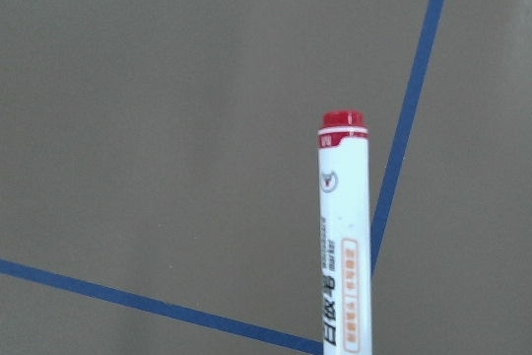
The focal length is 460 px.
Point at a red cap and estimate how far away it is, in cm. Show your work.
Position in the image: (338, 117)
Endpoints: (323, 119), (362, 118)
Apparent size = √((362 − 323)² + (119 − 118)²) = 39 px
Actual size ≈ 1.1 cm
Depth = focal length × actual size / apparent size = 460 × 1.1 / 39 = 13.0 cm
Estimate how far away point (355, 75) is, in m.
0.32
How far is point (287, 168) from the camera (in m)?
0.33
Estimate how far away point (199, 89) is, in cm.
32.7
